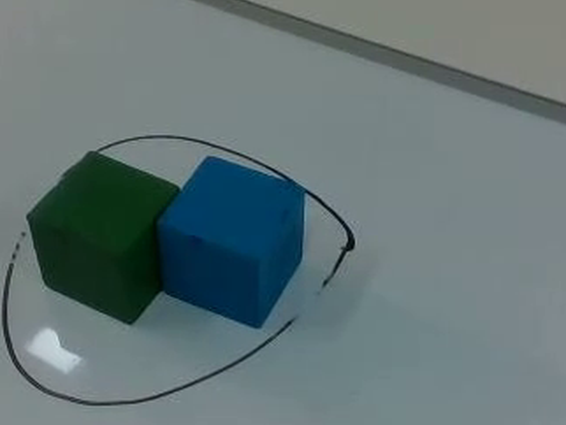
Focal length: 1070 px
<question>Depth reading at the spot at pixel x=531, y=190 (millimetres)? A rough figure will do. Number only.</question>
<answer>559</answer>
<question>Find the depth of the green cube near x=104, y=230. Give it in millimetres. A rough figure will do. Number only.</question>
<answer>456</answer>
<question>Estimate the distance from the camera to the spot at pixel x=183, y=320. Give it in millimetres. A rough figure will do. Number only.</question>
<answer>486</answer>
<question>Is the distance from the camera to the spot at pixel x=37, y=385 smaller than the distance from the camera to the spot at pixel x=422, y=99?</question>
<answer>yes</answer>
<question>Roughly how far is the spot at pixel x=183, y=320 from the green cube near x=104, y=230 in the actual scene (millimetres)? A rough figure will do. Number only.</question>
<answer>60</answer>
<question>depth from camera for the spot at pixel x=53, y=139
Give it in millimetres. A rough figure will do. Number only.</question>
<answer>577</answer>
